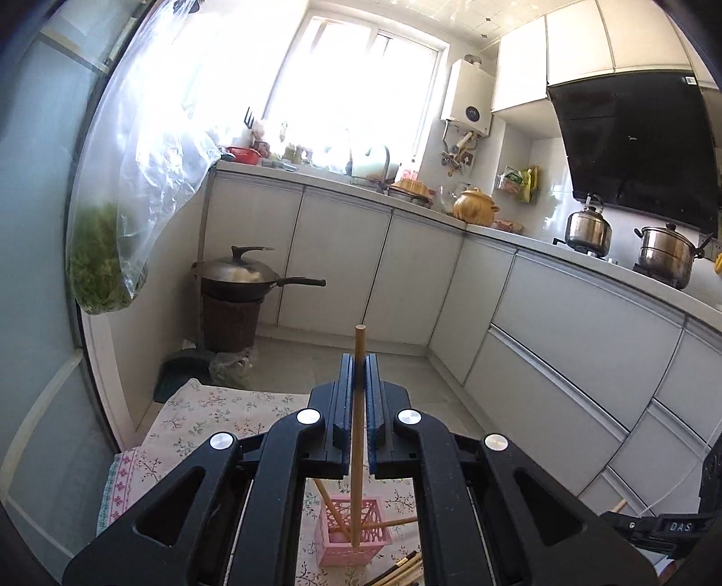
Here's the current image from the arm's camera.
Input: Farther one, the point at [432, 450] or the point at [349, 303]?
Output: the point at [349, 303]
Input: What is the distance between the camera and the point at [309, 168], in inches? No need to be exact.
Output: 62 in
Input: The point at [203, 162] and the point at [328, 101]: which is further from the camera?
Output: the point at [328, 101]
